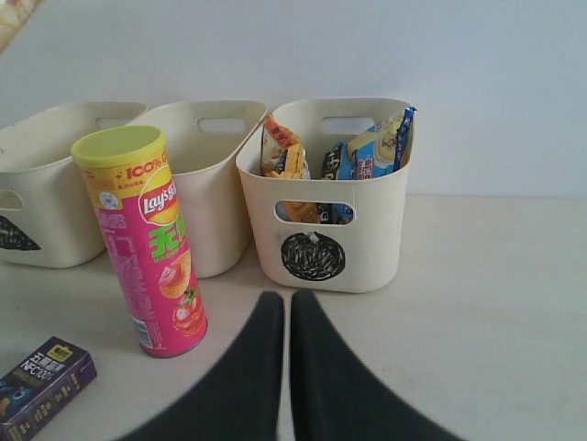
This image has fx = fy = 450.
From the lens, the circle bin at pixel <367, 239> is about forty-four centimetres away.
The true length of the pink tube at pixel <151, 248>, not its pixel size, is twenty-two centimetres.
In this image, the depth of the juice box at pixel <41, 381> is roughly thirty-nine centimetres.
